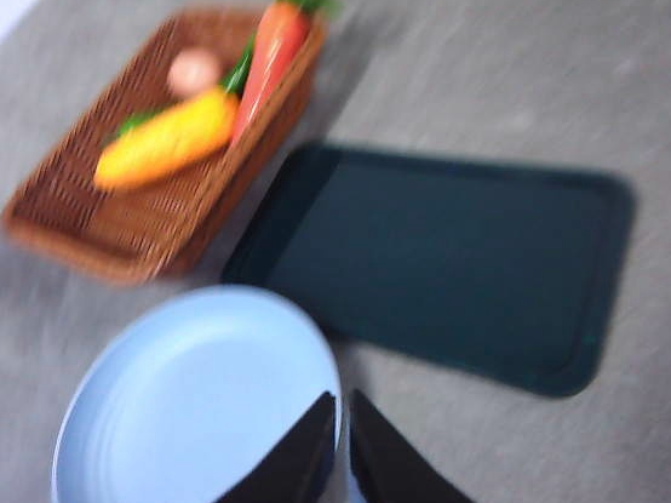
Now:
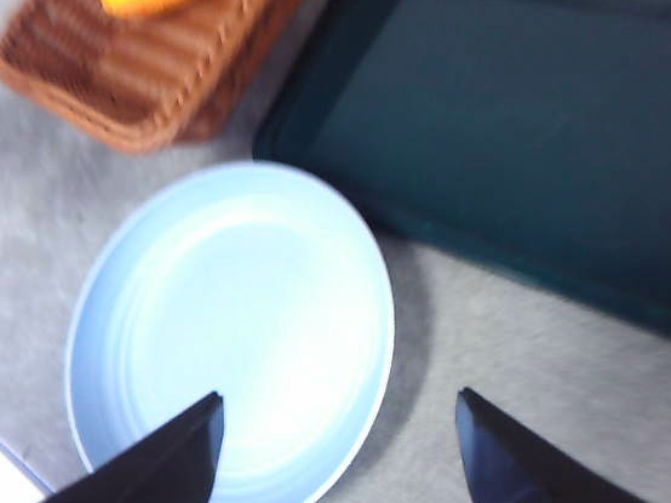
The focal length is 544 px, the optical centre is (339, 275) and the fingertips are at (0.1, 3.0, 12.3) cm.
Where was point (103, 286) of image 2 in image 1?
[90, 395]
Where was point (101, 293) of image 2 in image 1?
[88, 401]
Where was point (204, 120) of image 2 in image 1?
[181, 260]
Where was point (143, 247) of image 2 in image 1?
[125, 363]
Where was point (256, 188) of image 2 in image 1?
[225, 309]
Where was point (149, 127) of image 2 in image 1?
[136, 267]
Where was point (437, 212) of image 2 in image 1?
[371, 316]
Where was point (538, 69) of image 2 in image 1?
[437, 216]
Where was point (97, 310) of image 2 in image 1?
[84, 415]
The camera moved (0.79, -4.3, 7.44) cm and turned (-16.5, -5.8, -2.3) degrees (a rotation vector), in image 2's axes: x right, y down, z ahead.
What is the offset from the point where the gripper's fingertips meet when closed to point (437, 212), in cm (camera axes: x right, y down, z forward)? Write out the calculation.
Same point in image 1: (371, 316)
Lens distortion: small
Corrected for the turn = (371, 316) rotated by (16.5, 5.8, 2.3) degrees = (430, 159)
Parallax in y = 159 - 212 = -53 px
Pixels from centre = 159 - 275 = -116 px
Depth = (focal length * move down - pixels from centre * move ahead) / parallax = (544 * (-4.3) - (-116) * 7.44) / (-53) = (-2339.2 - (-863.04)) / (-53) = -1476.16 / (-53) = 27.9 cm
Right of the camera = (x - centre x) * depth / focal length = (437 - 339) * 27.9 / 544 = 5.0 cm
Down from the camera = (y - centre y) * depth / focal length = (212 - 275) * 27.9 / 544 = -3.2 cm
Offset = (right, down, depth) - fingertips = (5.0, -3.2, 27.9) - (0.1, 3.0, 12.3) = (4.9, -6.2, 15.6) cm
Is that point where the fingertips would close? no
